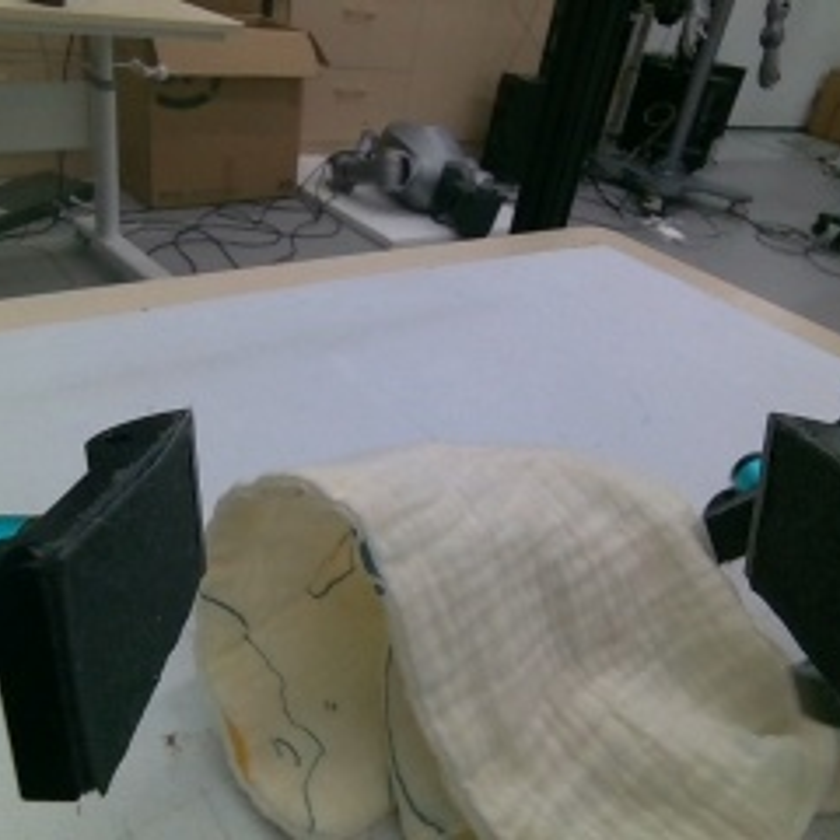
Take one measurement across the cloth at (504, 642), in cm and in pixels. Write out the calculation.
Actual size ≈ 15.8 cm
Opposite edges: (197, 642), (768, 642)
Apparent size = 768 - 197 = 571 px
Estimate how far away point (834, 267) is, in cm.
297.3
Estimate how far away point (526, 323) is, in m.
0.476
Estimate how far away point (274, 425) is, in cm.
33.9
